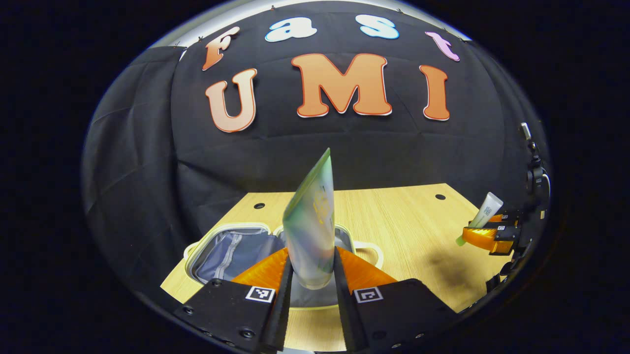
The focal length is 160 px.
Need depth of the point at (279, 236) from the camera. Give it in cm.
41 centimetres.
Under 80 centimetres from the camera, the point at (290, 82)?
Yep.
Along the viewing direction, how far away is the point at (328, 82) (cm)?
45 centimetres.
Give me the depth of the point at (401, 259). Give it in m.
0.33 metres.
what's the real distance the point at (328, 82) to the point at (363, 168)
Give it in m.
0.44 metres.
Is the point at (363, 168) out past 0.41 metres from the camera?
Yep.
